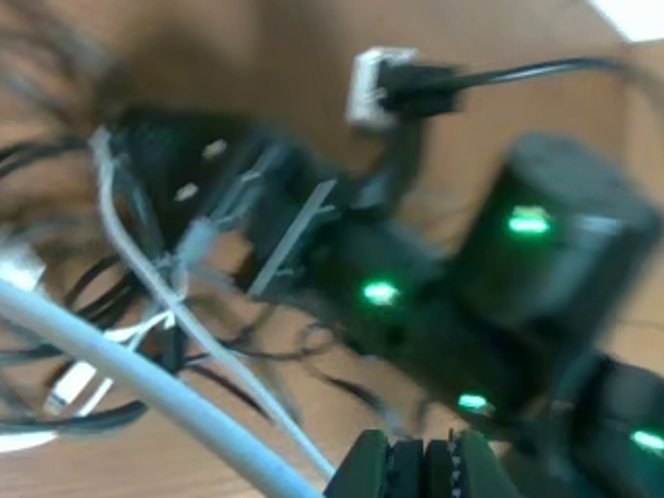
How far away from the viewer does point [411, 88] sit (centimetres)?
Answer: 30.1cm
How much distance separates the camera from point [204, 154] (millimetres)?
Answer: 275mm
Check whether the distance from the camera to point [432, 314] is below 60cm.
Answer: yes
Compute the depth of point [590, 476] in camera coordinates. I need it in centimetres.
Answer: 23.1cm
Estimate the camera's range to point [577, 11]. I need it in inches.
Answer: 31.3in
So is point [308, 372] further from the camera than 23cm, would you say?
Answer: yes
